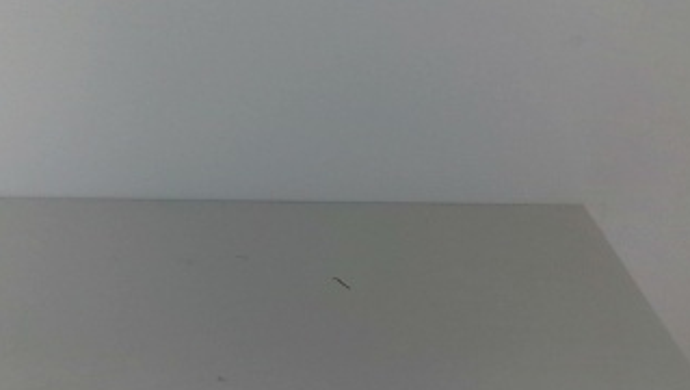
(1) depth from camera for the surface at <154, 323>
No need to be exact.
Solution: 50 cm or so.
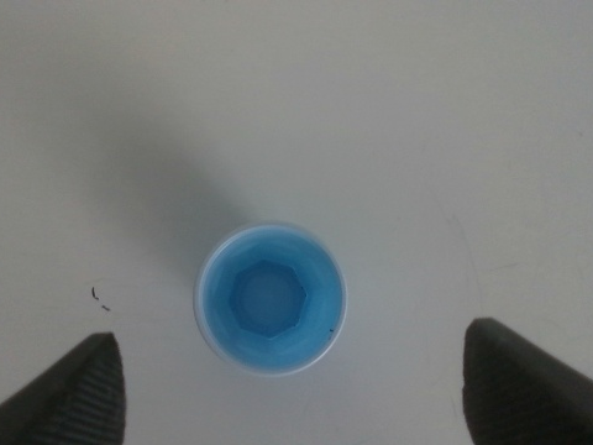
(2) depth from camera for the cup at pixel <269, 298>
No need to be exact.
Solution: 34 cm or so.
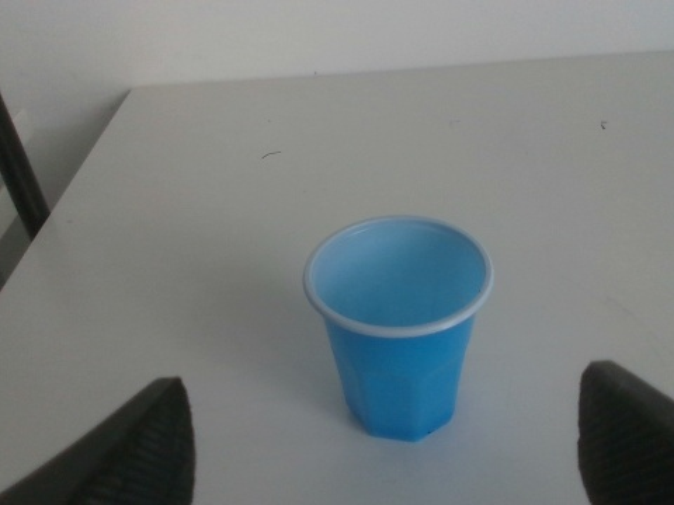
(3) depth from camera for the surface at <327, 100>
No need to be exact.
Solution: 59 cm or so.
